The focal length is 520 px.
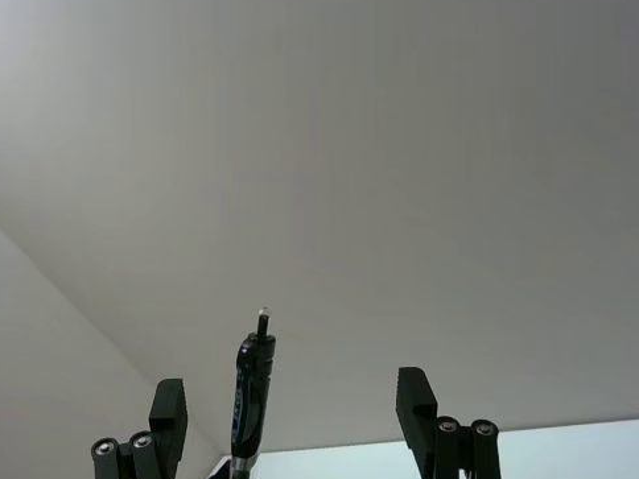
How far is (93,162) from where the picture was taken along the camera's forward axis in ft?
1.872

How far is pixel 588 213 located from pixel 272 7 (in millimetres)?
237

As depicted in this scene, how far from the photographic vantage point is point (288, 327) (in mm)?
577

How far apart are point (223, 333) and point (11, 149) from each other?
0.371 m

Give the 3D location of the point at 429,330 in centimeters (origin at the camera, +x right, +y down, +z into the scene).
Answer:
(9.5, 7.9, 46.3)

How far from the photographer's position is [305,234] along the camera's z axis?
0.465 meters

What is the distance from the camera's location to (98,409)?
848 millimetres

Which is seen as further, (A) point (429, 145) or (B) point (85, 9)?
(B) point (85, 9)

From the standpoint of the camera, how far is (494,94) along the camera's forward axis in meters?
0.306

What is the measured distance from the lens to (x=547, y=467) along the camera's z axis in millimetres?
427

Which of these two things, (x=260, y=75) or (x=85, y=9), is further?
(x=85, y=9)

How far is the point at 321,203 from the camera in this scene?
0.432 metres

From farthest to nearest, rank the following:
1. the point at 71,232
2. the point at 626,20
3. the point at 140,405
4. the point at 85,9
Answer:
the point at 140,405 > the point at 71,232 > the point at 85,9 > the point at 626,20

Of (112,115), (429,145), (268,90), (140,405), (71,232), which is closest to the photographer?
(429,145)

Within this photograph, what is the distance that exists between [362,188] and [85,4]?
0.284m

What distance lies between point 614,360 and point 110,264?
1.981 feet

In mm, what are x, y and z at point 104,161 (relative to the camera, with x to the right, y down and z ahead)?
(-238, -86, 558)

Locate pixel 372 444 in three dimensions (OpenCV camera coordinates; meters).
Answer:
(0.065, 0.250, 0.642)

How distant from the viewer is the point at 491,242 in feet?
1.221

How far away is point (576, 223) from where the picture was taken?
13.09 inches

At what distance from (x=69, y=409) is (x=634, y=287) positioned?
0.811m

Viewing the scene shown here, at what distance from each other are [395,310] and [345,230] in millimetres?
90

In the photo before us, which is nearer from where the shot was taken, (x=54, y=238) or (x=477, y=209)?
(x=477, y=209)
